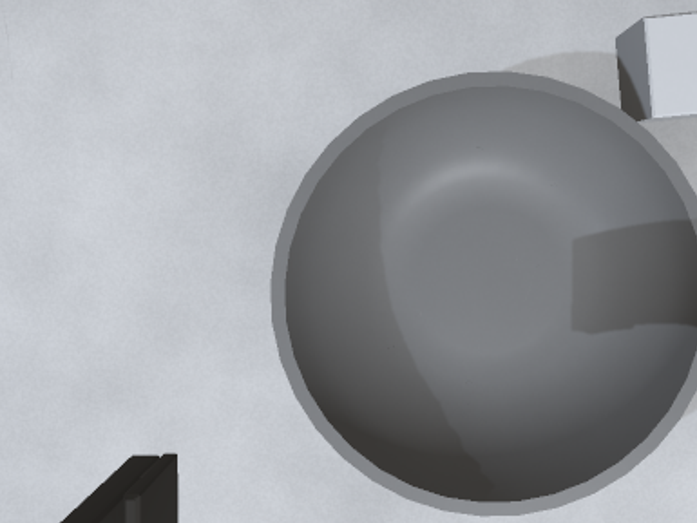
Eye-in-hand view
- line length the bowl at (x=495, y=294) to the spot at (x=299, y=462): 6.3 cm.
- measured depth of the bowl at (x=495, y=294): 19.1 cm.
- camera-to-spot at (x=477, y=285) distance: 19.1 cm.
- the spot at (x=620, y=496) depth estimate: 19.7 cm.
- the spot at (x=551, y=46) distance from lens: 18.7 cm.
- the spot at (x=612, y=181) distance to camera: 17.7 cm.
